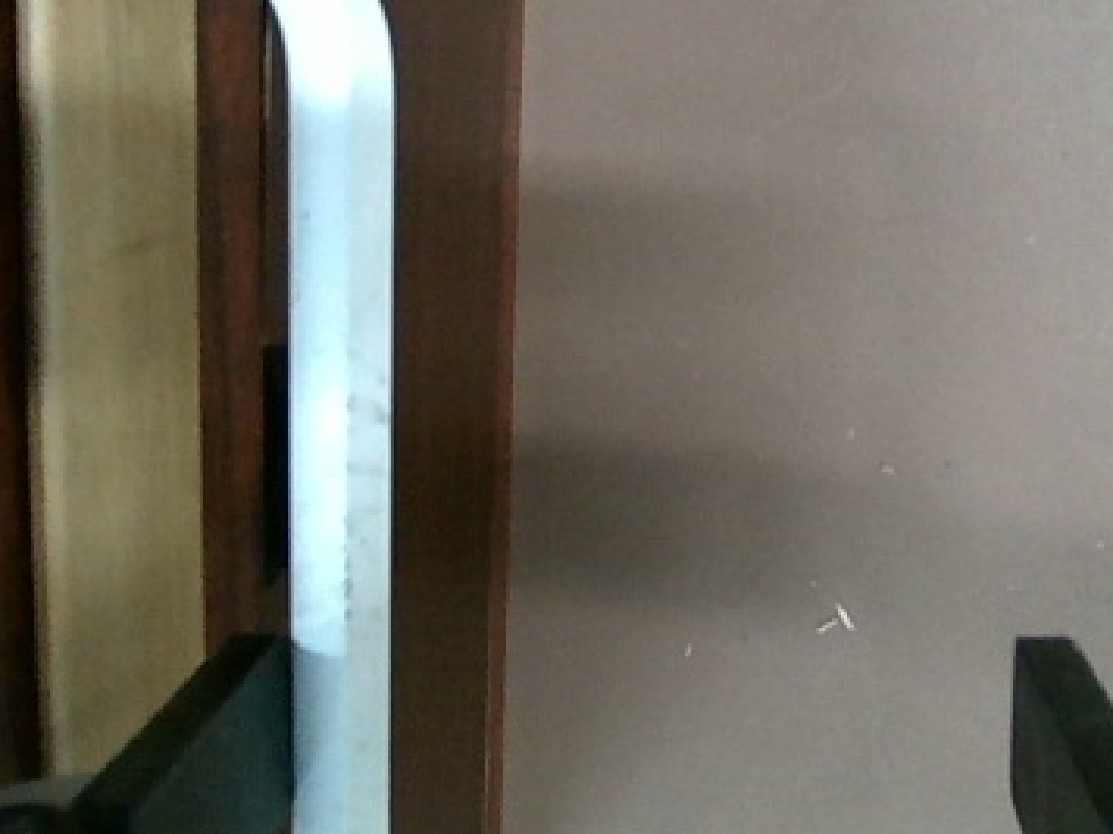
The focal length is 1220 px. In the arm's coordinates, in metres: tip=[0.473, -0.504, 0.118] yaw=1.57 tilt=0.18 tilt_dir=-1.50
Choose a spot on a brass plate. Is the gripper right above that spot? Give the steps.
Brass plate: at (110, 260)
Going straight down, the gripper lands at: (786, 448)
Offset right in the image ≈ -0.061 m
Offset up in the image ≈ 0.063 m
Image right, in the arm's axes = (cos(yaw), sin(yaw)) = (cos(1.57), sin(1.57)) = (0.001, 1.000)
Image up, in the arm's axes = (-sin(yaw), cos(yaw)) = (-1.000, 0.001)
Move = offset right · image right + offset up · image up = -0.061 · (0.001, 1.000) + 0.063 · (-1.000, 0.001) = (-0.063, -0.061) m
Target = tip + move = (0.473, -0.504) + (-0.063, -0.061) = (0.410, -0.565) m
Length of the move = √((-0.063)² + (-0.061)²) = 0.088 m
Lined up (within 0.02 m)? 0.088 ≥ 0.02, so no
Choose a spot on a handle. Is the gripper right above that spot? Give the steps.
Handle: at (339, 413)
Going straight down, the gripper lands at: (786, 448)
Offset right in the image ≈ -0.030 m
Offset up in the image ≈ 0.046 m
Image right, in the arm's axes = (cos(yaw), sin(yaw)) = (cos(1.57), sin(1.57)) = (0.001, 1.000)
Image up, in the arm's axes = (-sin(yaw), cos(yaw)) = (-1.000, 0.001)
Move = offset right · image right + offset up · image up = -0.030 · (0.001, 1.000) + 0.046 · (-1.000, 0.001) = (-0.046, -0.030) m
Target = tip + move = (0.473, -0.504) + (-0.046, -0.030) = (0.427, -0.534) m
Length of the move = √((-0.046)² + (-0.030)²) = 0.055 m
Lined up (within 0.02 m)? 0.055 ≥ 0.02, so no
